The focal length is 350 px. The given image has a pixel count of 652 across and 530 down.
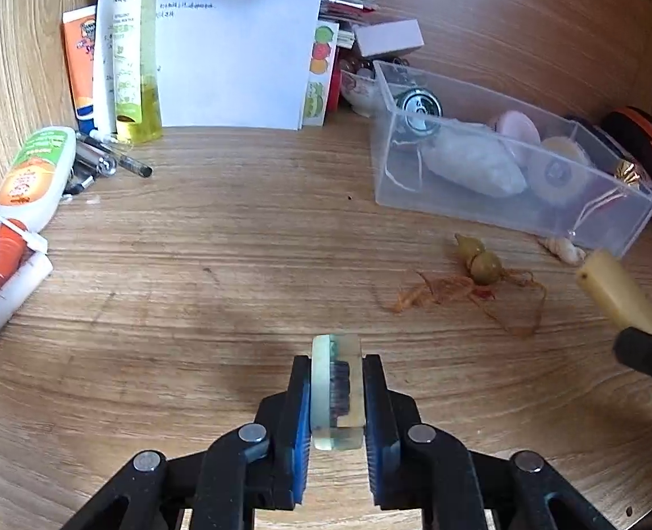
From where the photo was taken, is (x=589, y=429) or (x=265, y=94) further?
(x=265, y=94)

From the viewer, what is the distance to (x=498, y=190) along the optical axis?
0.710 ft

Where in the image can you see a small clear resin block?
[337, 394]

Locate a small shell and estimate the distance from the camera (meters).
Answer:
(564, 251), 0.225 meters

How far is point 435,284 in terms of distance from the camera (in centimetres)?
18.9

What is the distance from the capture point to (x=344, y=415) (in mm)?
97

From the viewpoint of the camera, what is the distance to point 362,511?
0.333ft

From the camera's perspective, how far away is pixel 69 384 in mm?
117

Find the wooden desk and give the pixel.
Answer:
(226, 264)

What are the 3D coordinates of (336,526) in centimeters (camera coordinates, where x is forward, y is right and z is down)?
(9.7, 0.3, 9.0)

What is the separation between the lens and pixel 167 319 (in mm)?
150

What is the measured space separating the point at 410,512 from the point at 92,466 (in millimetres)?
122

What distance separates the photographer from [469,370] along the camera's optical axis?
15.0 cm

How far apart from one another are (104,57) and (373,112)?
268 mm

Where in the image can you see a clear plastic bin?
[510, 167]

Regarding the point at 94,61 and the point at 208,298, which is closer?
the point at 208,298

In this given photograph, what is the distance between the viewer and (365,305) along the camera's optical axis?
0.566ft

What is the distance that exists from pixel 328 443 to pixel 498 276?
146mm

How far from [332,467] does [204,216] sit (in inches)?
6.27

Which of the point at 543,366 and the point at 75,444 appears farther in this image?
the point at 543,366

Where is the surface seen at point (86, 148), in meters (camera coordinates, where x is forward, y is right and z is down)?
(0.223, -0.193, -0.095)
